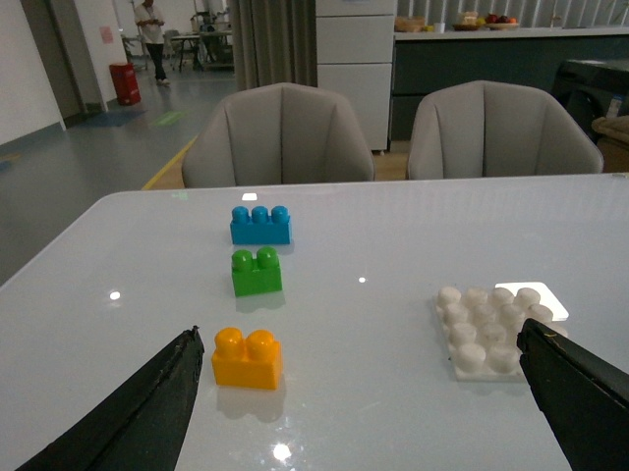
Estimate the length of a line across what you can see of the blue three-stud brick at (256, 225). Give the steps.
Real size ≈ 9.6 cm
Opposite edges: (230, 225), (290, 225)
Size in the image = 290 − 230 = 60 px
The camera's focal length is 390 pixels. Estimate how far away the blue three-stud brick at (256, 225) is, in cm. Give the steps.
Distance from the camera = focal length × real size ÷ size in the image = 390 × 9.6 ÷ 60 = 62.4 cm
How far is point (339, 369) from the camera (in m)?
0.42
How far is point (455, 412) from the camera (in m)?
0.37
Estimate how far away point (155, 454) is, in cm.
7.7
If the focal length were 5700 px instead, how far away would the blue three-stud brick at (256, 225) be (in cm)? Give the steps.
Distance from the camera = focal length × real size ÷ size in the image = 5700 × 9.6 ÷ 60 = 912.0 cm
